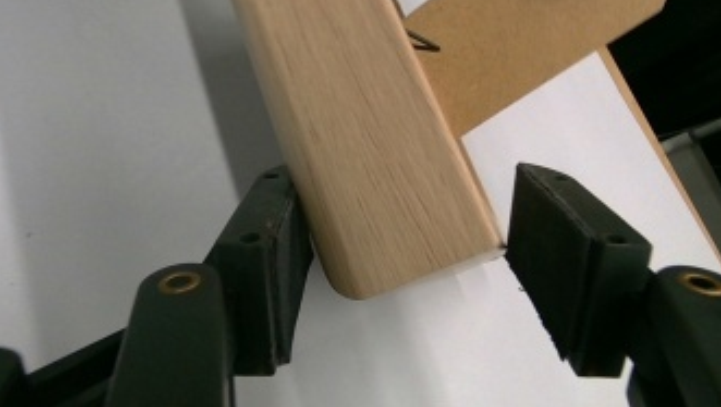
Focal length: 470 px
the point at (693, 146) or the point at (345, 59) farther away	the point at (693, 146)
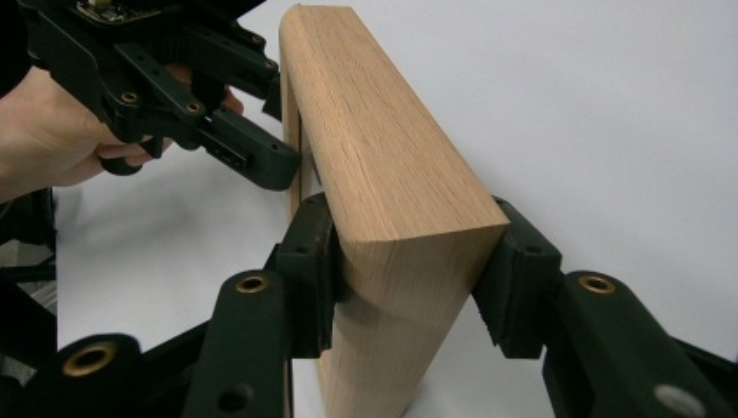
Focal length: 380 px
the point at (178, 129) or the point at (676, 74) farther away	the point at (676, 74)
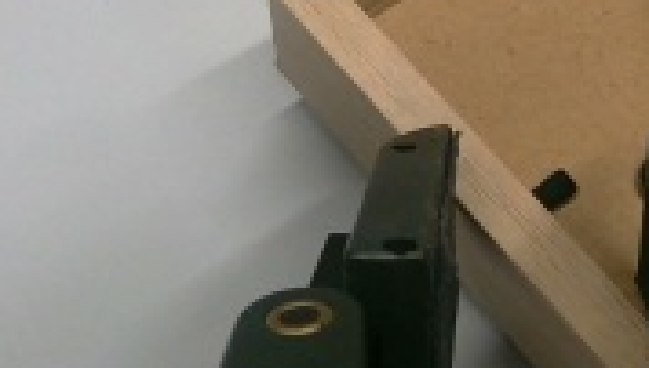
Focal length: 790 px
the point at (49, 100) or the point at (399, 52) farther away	the point at (49, 100)
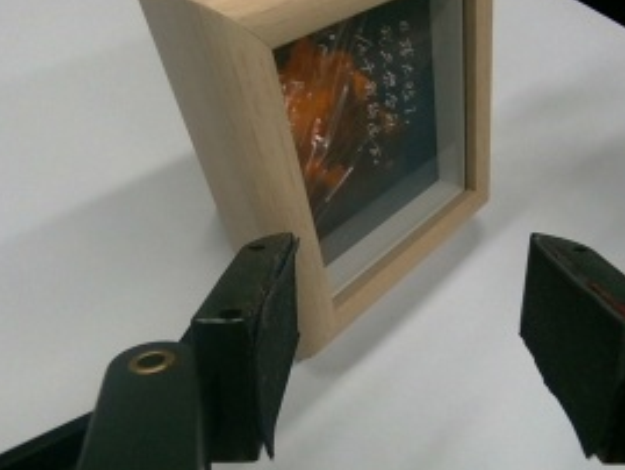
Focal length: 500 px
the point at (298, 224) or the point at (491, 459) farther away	the point at (491, 459)
